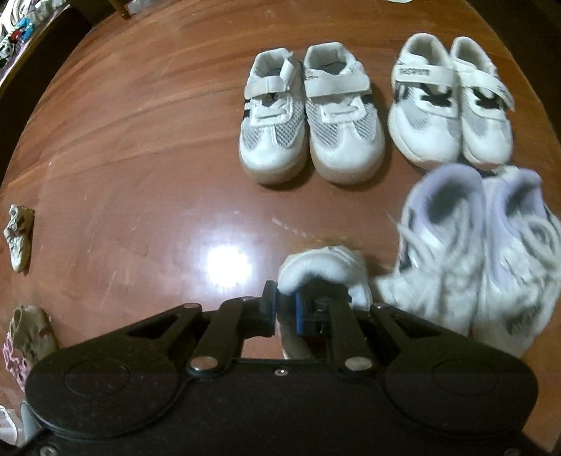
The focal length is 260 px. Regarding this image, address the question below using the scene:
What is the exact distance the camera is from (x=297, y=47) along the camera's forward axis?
0.33 m

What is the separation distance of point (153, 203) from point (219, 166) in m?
0.10

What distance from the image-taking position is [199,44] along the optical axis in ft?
1.31

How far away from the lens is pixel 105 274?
0.30 meters

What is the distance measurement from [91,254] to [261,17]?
20.34 inches

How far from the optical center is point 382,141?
0.22 metres

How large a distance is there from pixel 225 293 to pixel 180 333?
7.23 inches

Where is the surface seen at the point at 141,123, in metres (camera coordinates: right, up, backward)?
(-0.236, 0.176, -0.364)

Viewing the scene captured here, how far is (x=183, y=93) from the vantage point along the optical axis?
356 millimetres

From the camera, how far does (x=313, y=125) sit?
0.22 metres

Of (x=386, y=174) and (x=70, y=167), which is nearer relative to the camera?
(x=386, y=174)

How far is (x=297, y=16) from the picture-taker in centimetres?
35.8

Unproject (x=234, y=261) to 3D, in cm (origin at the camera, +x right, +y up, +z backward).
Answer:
(-4.8, -3.2, -25.5)

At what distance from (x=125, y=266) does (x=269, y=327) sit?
27.9cm

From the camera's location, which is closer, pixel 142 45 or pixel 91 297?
pixel 91 297

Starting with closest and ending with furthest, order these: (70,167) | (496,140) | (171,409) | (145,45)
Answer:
(171,409) < (496,140) < (70,167) < (145,45)

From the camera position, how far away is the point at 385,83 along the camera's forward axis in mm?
272

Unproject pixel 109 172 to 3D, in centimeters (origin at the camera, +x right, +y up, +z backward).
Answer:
(-28.2, 9.2, -35.1)

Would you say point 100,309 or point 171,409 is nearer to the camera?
point 171,409

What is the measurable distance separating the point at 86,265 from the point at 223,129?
0.946 feet

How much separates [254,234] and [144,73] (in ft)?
1.50

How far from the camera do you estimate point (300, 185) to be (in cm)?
26.0

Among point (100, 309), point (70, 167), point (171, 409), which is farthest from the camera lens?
point (70, 167)
